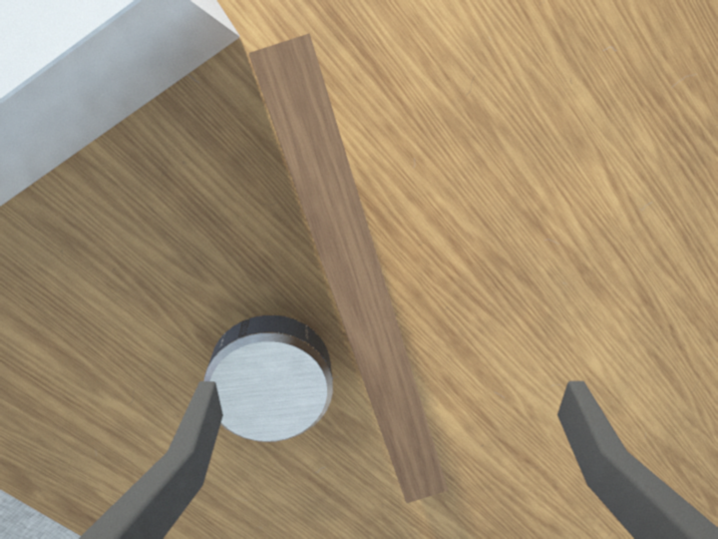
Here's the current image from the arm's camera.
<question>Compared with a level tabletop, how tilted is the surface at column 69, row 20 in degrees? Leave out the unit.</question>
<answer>0</answer>
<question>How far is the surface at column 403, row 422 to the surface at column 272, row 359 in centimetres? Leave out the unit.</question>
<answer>11.5</answer>
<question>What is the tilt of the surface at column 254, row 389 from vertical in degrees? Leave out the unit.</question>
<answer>90</answer>
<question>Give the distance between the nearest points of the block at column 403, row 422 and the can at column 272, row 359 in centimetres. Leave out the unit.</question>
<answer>2.6</answer>
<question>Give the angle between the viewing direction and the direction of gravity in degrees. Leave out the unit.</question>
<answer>22</answer>
